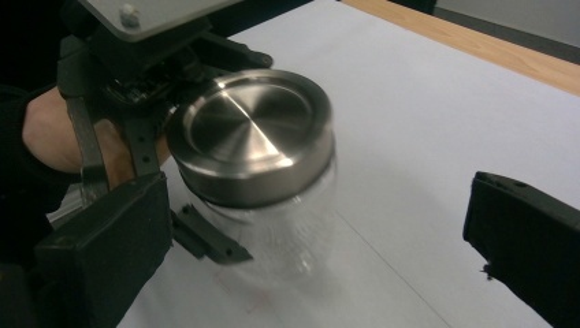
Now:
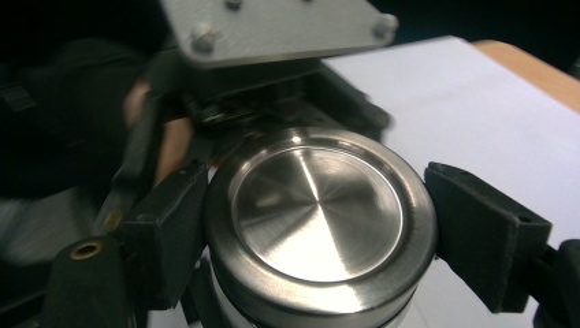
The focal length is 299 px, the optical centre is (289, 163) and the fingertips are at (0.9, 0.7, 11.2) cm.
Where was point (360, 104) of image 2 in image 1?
[244, 53]
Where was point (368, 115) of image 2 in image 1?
[255, 59]
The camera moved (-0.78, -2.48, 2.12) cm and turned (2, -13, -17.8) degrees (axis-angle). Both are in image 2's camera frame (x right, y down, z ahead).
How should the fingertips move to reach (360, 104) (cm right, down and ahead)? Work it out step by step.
In image 1: (244, 53)
Lens distortion: small
With the camera's turn undone = (244, 53) rotated by (-2, 13, 17.8) degrees = (345, 66)
Disparity in y = 66 - 104 = -38 px
Pixels from centre = 66 - 163 = -97 px
Depth = (focal length * move down - pixels from centre * move ahead) / disparity = (299 * (-2.48) - (-97) * 2.12) / (-38) = (-741.52 - (-205.64)) / (-38) = -535.88 / (-38) = 14.1 cm
Right of the camera = (x - centre x) * depth / focal length = (360 - 289) * 14.1 / 299 = 3.3 cm
Down from the camera = (y - centre y) * depth / focal length = (104 - 163) * 14.1 / 299 = -2.8 cm
From the fingertips = (right, down, depth) - fingertips = (3.3, -2.8, 14.1) - (0.9, 0.7, 11.2) = (2.4, -3.5, 2.9) cm
Would closing now pinch that exact spot? no
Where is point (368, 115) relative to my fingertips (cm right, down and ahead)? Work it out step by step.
In image 1: (255, 59)
Lens distortion: small
With the camera's turn undone = (255, 59) rotated by (-2, 13, 17.8) degrees = (354, 74)
Disparity in y = 74 - 115 = -41 px
Pixels from centre = 74 - 163 = -89 px
Depth = (focal length * move down - pixels from centre * move ahead) / disparity = (299 * (-2.48) - (-89) * 2.12) / (-41) = (-741.52 - (-188.68)) / (-41) = -552.84 / (-41) = 13.5 cm
Right of the camera = (x - centre x) * depth / focal length = (368 - 289) * 13.5 / 299 = 3.6 cm
Down from the camera = (y - centre y) * depth / focal length = (115 - 163) * 13.5 / 299 = -2.2 cm
From the fingertips = (right, down, depth) - fingertips = (3.6, -2.2, 13.5) - (0.9, 0.7, 11.2) = (2.7, -2.9, 2.3) cm
Would closing now pinch that exact spot? no
